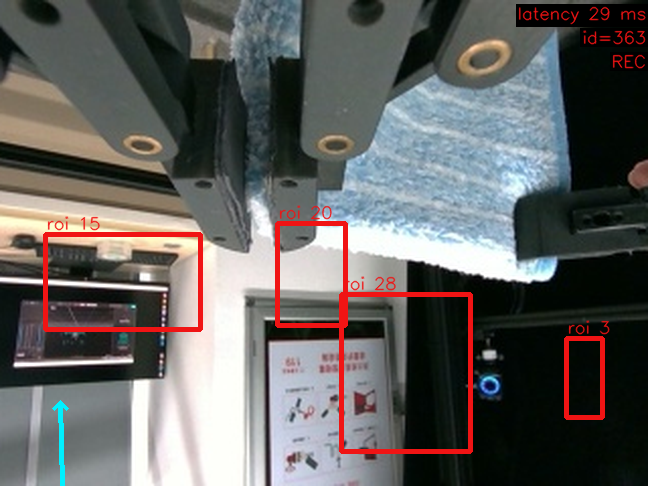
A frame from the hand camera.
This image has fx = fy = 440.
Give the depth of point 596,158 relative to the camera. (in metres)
about 1.38 m
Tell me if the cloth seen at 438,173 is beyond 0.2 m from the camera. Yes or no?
no
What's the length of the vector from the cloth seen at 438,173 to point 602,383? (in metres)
about 1.33 m
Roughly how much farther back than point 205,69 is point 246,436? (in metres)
about 1.21 m
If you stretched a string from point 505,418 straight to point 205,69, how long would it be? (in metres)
about 1.56 m
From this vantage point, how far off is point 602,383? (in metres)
about 1.21 m
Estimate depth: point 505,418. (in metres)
about 1.40 m
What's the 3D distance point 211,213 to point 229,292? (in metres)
about 1.31 m
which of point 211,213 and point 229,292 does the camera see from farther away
point 229,292
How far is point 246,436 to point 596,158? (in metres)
about 1.35 m
